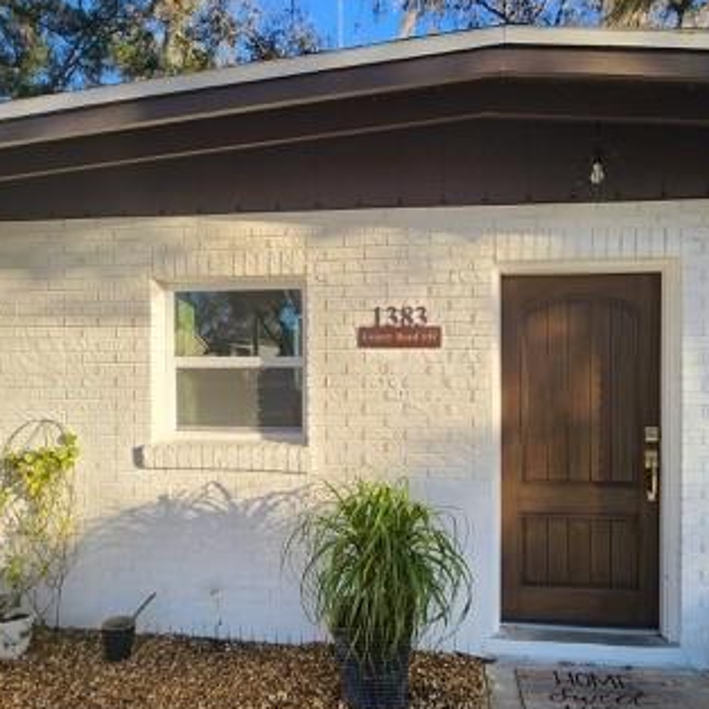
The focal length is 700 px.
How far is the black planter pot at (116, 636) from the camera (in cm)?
406.2
